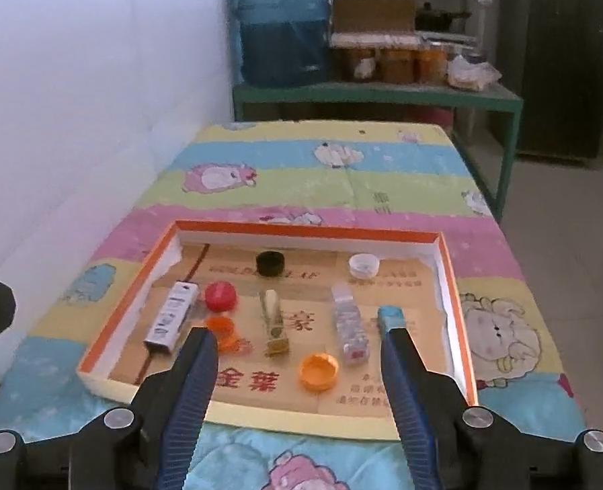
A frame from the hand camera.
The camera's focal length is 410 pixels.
| camera-nearest of the spot at (144,54) and the spot at (572,19) | the spot at (144,54) |
| measured depth of the spot at (243,164) | 67 cm |
| estimated 3D distance, the spot at (572,19) to the spot at (302,179) | 189 cm |
| lens-to-spot at (302,179) distance | 61 cm |
| the spot at (380,158) depth from viewpoint | 67 cm |
| the spot at (243,164) / the spot at (327,379) distance | 44 cm |
| deeper object, the spot at (327,379) vs the spot at (389,93) | the spot at (389,93) |
| distance between the spot at (380,158) and the spot at (144,54) | 42 cm |
